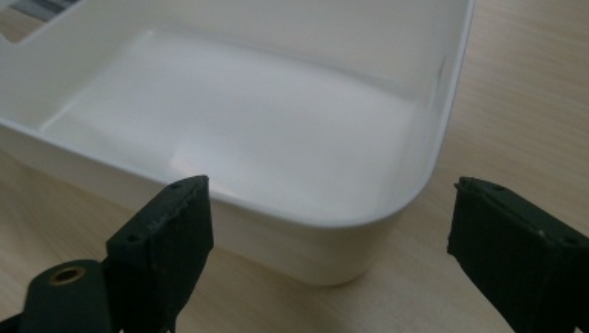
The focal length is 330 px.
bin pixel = [269, 116]
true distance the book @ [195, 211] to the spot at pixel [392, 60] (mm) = Book not visible
